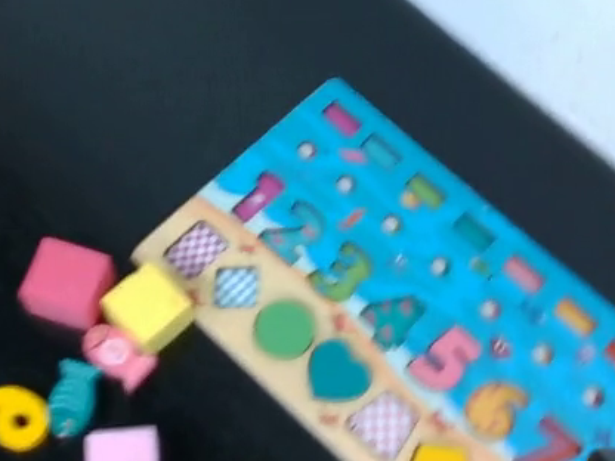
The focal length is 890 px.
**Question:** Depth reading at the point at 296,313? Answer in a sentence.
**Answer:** From the viewpoint of this photo, the point at 296,313 is 50.7 cm away.

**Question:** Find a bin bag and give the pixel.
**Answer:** I'd need a view that shows the bin bag, and this one doesn't.

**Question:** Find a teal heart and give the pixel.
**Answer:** 339,370

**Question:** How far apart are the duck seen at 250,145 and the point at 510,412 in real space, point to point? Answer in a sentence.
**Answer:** No duck in view, so I can't say.

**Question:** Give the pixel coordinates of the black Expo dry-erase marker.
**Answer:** I can't find the black Expo dry-erase marker in this picture.

